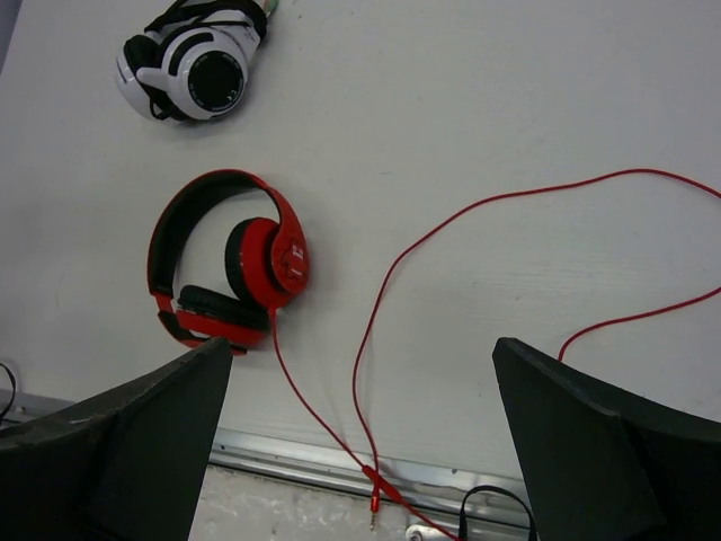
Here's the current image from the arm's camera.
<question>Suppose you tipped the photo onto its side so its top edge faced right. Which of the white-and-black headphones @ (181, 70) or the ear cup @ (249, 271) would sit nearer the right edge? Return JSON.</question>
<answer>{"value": "the white-and-black headphones"}</answer>
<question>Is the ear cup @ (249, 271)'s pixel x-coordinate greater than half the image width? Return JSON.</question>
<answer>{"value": "no"}</answer>
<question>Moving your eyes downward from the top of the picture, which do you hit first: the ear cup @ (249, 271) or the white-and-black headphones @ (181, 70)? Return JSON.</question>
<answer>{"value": "the white-and-black headphones"}</answer>
